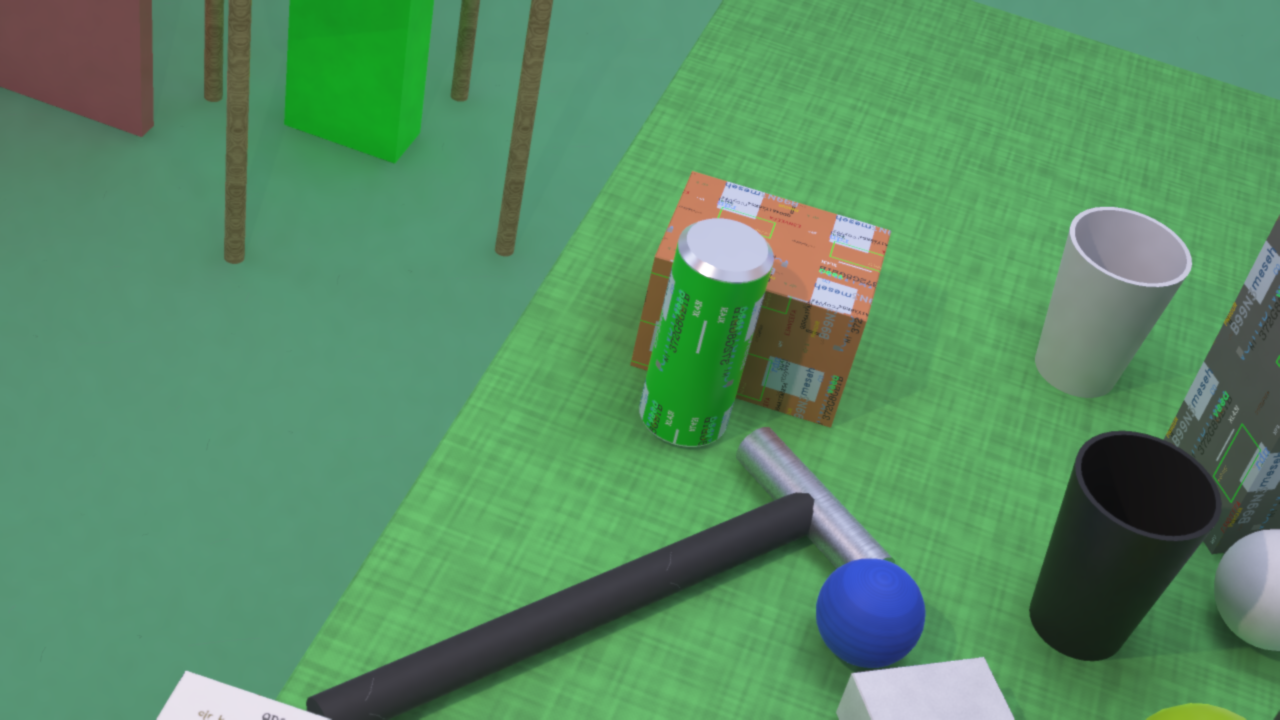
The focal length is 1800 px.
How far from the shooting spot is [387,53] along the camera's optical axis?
8.419 ft

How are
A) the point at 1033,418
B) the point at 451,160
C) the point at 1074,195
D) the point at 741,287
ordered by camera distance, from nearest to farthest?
1. the point at 741,287
2. the point at 1033,418
3. the point at 1074,195
4. the point at 451,160

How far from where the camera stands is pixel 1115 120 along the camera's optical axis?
1.391 m

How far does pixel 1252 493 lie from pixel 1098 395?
0.144 meters

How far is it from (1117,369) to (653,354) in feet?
1.011

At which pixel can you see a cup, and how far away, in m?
[1107,303], 1.079 m

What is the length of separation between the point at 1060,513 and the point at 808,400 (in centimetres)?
18.2

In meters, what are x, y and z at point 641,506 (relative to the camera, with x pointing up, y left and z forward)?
(-0.082, -0.001, 1.005)

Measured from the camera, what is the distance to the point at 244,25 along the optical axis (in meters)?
2.213

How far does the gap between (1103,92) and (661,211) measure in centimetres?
42.5

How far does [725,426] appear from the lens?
1049 mm

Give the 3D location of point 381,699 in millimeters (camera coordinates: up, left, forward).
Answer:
(-161, 123, 853)

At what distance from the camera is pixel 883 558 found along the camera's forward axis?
3.183 ft

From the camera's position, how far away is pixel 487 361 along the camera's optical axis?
2407 mm

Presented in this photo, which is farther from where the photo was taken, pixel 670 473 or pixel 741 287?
pixel 670 473

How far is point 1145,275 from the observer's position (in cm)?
112.9

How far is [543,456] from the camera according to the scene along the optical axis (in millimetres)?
1021

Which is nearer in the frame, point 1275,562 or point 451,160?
point 1275,562
